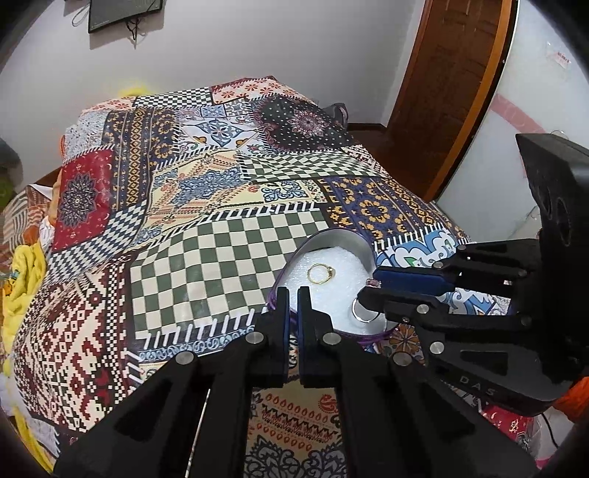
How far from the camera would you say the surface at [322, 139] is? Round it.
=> Maybe 54 centimetres.
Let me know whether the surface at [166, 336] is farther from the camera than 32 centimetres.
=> no
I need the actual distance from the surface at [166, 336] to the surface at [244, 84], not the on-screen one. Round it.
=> Estimated: 69 centimetres.
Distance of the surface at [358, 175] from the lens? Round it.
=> About 32 centimetres.
